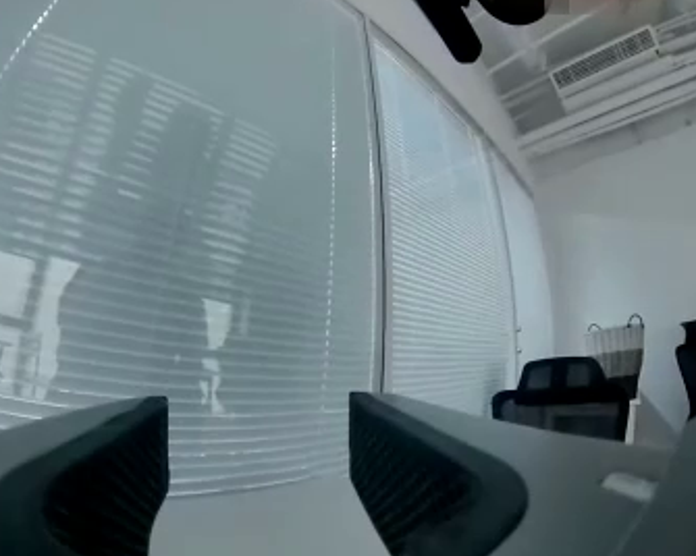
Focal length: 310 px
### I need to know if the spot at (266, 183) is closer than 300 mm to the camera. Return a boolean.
false

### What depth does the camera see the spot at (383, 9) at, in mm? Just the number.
1238

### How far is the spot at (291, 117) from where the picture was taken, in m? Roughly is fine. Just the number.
0.71

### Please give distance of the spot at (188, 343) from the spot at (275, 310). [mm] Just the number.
183

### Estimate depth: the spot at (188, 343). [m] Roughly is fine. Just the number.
0.47

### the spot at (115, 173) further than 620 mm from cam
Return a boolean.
false

